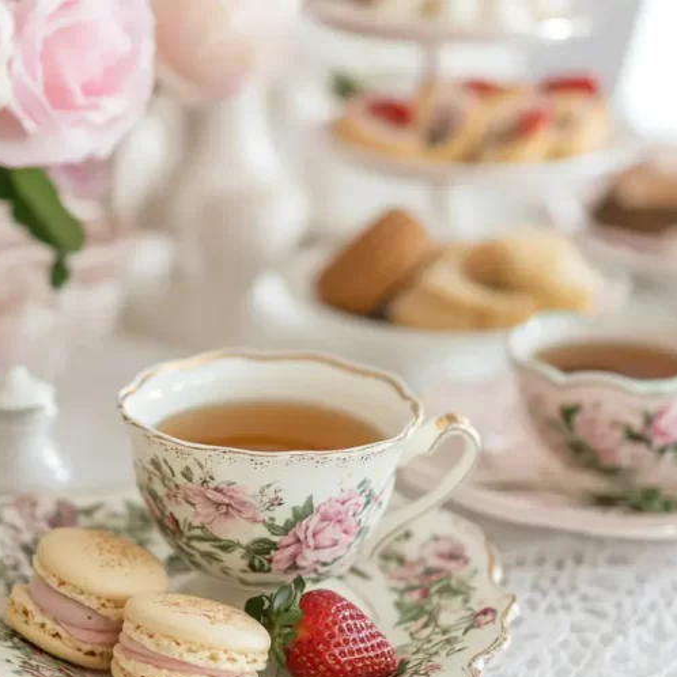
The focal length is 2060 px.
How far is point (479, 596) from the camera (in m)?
0.65
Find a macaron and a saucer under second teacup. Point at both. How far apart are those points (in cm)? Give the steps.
Macaron: at (82, 593), depth ≈ 61.4 cm
Saucer under second teacup: at (609, 509), depth ≈ 73.3 cm
Gap in the image plane ≈ 18.0 cm
Depth gap = 73.3 - 61.4 = 11.9 cm
Straight-line distance = √(gap in the image plane² + depth gap²) = √(18.0² + 11.9²) = 21.6 cm
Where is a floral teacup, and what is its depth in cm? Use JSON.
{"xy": [282, 488], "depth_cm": 62.9}
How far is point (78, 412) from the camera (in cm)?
83.0
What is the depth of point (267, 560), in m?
0.64
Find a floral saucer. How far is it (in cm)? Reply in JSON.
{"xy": [389, 587], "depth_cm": 68.1}
